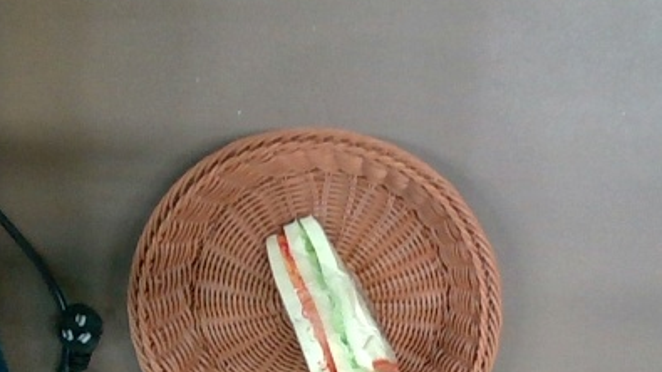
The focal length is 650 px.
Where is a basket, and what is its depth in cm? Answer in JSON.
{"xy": [195, 257], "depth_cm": 55.1}
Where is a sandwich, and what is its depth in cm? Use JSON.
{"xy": [329, 310], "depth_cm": 47.8}
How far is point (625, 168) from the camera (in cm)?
54.5
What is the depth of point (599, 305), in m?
0.57
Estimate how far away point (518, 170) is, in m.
0.55
